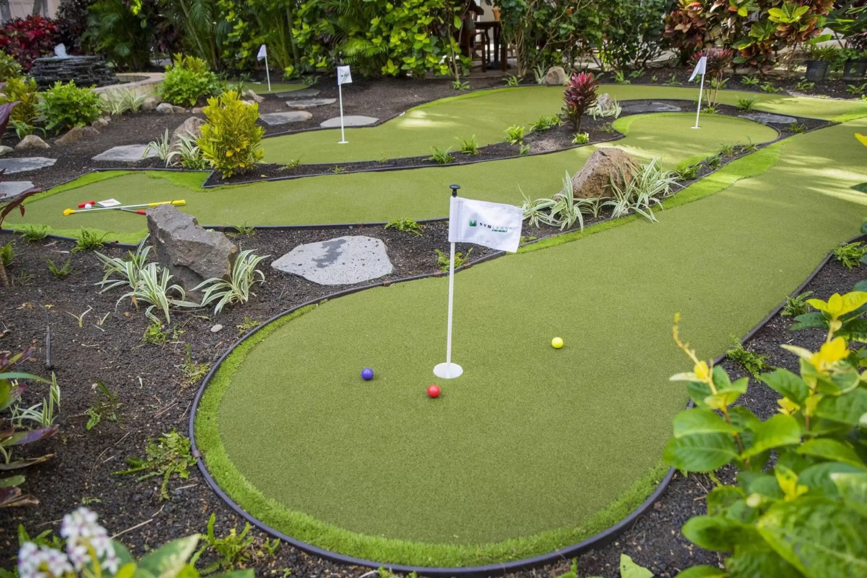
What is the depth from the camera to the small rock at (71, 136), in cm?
704.7
